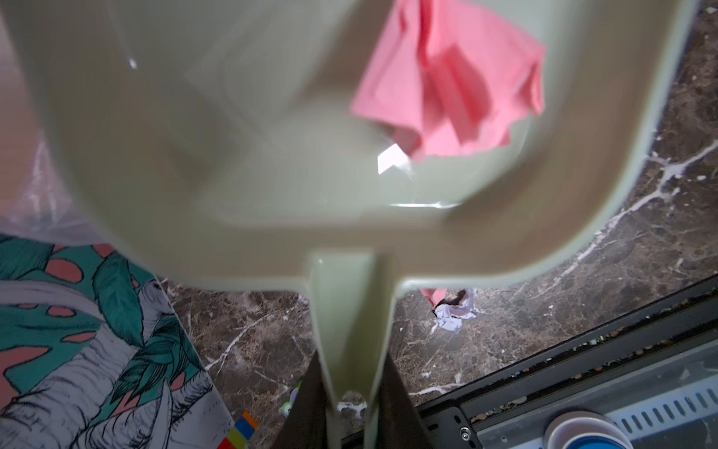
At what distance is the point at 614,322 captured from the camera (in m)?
0.297

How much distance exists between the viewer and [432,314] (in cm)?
34.5

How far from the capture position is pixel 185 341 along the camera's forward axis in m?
0.501

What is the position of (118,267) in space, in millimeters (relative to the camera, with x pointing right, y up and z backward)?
(-432, -88, -466)

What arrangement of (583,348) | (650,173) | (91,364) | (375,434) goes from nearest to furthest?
(375,434)
(650,173)
(583,348)
(91,364)

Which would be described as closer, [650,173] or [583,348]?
[650,173]

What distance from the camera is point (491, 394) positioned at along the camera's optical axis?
335 millimetres

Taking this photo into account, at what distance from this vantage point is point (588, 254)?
29.8 cm

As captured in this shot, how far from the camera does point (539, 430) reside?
1.059 ft

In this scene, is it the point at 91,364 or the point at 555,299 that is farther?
the point at 91,364

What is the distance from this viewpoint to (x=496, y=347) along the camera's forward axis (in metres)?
0.330

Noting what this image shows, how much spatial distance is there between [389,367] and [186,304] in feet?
1.580

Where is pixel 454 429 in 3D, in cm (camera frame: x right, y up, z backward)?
(14.0, -27.1, -34.3)

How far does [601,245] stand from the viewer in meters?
0.294

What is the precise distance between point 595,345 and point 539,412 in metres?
0.106

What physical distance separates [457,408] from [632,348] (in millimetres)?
214

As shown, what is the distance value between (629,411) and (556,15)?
0.454 m

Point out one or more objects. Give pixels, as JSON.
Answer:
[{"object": "pink paper scrap", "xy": [458, 85]}]
